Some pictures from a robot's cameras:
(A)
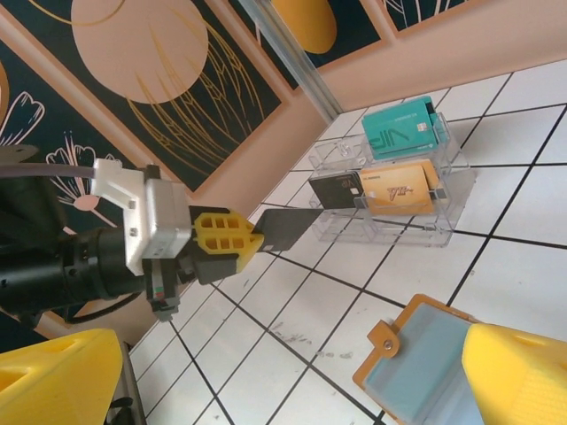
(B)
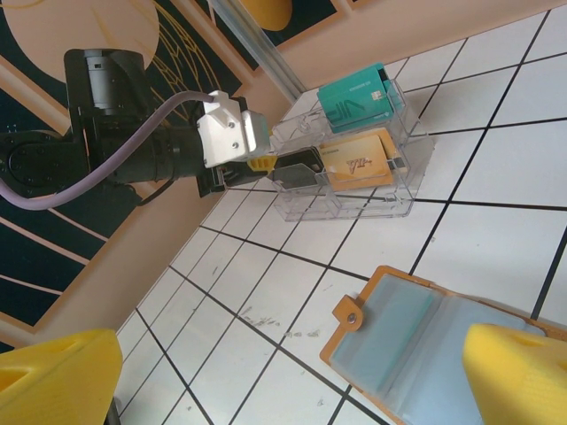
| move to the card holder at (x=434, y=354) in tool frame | Right 10 cm, then down 12 cm, then forward 11 cm. |
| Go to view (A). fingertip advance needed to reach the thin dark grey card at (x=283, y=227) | 21 cm. |
